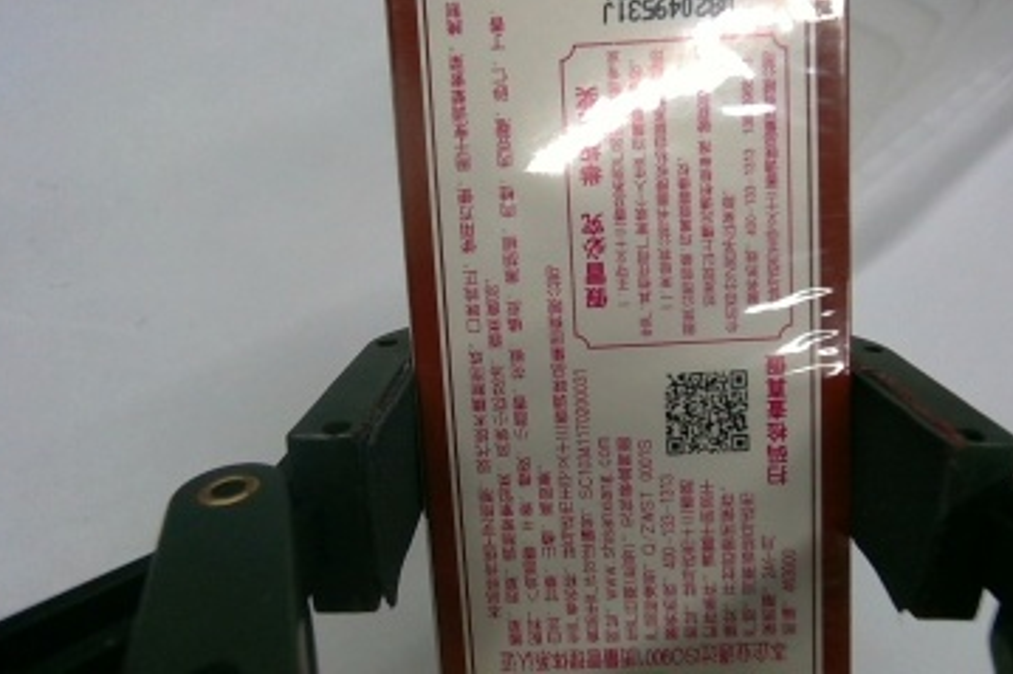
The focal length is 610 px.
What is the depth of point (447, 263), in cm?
7.3
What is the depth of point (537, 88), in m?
0.071
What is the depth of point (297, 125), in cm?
24.8
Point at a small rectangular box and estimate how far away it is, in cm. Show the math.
Location: (625, 122)
Edge pixels: (413, 335), (847, 335)
Size in the image = 847 - 413 = 434 px
Actual size ≈ 5.2 cm
Distance from the camera = focal length × actual size / size in the image = 610 × 5.2 / 434 = 7.3 cm
